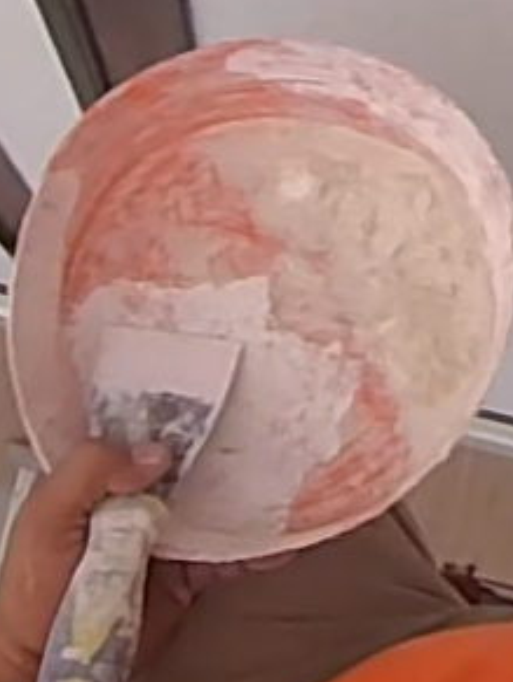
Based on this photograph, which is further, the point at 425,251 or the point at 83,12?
the point at 83,12

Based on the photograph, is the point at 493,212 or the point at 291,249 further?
the point at 291,249

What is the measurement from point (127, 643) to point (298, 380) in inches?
5.67

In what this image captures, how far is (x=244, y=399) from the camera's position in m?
0.604

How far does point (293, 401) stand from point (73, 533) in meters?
0.114

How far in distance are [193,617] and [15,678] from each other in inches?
3.68

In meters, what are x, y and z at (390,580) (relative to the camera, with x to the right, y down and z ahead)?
(0.064, 0.114, 0.654)

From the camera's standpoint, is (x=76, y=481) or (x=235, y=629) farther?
(x=235, y=629)

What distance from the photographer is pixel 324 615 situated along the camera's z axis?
62.5 cm

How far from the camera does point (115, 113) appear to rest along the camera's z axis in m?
0.577

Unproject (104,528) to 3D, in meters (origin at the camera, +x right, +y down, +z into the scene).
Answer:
(-0.059, 0.073, 0.544)

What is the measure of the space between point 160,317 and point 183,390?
0.041 m

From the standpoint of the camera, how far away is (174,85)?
1.901 ft

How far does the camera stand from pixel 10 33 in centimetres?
104.6

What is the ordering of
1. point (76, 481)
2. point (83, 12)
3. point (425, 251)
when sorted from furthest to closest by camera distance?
point (83, 12), point (425, 251), point (76, 481)

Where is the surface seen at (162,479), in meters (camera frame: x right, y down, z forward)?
(-0.037, 0.056, 0.560)

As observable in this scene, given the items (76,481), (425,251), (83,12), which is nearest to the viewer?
(76,481)

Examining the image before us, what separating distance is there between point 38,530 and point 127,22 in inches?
16.68

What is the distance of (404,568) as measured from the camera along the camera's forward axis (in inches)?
26.02

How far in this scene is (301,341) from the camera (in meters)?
0.606

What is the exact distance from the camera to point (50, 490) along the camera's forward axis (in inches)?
21.49

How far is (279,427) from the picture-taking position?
1.965ft
